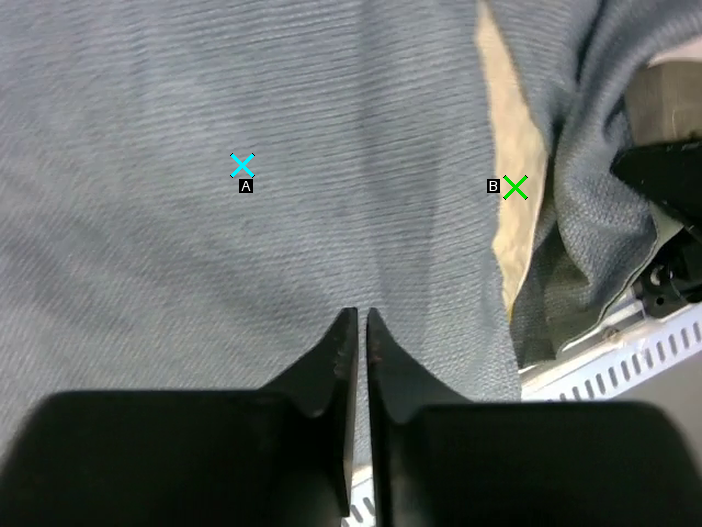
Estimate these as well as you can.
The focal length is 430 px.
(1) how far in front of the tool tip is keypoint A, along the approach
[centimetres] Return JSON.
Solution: {"answer_cm": 5.8}
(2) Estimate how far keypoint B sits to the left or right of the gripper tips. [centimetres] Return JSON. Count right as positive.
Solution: {"right_cm": 6.8}
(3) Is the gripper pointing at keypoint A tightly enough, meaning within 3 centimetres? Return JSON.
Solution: {"answer": false}
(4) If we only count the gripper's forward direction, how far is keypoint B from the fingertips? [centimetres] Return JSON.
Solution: {"answer_cm": 6.7}
